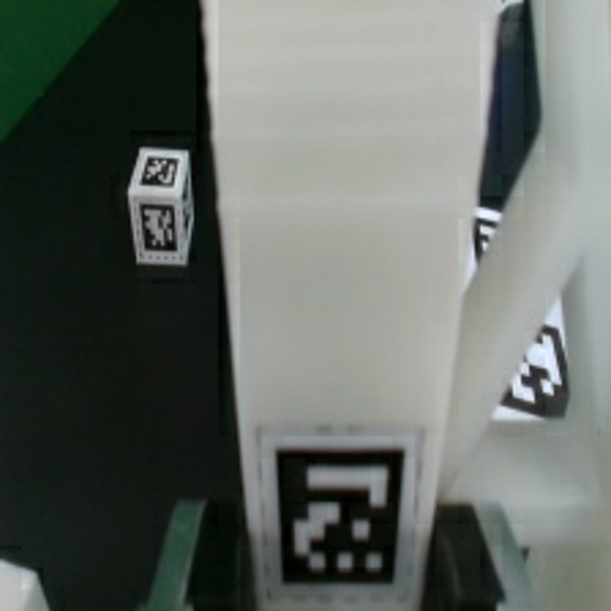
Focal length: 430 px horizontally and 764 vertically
Input: camera to pixel x=66, y=385 distance pls
(a) 68.8 centimeters
(b) 39.7 centimeters
(c) 22.8 centimeters
Output: (c)
Input: how far is it pixel x=42, y=135 to pixel x=66, y=385
(a) 17.2 centimeters
(b) 29.6 centimeters
(c) 51.0 centimeters
Output: (a)
Input: Pixel x=42, y=135 closer than pixel x=533, y=126?
(a) No
(b) Yes
Output: (b)
Input: distance from camera to pixel x=50, y=481?
(a) 59.7 centimeters
(b) 102.7 centimeters
(c) 34.7 centimeters
(d) 20.2 centimeters
Output: (d)
Input: Could you estimate how far pixel x=105, y=293 is from the camera?
(a) 12.5 centimeters
(b) 26.2 centimeters
Output: (b)
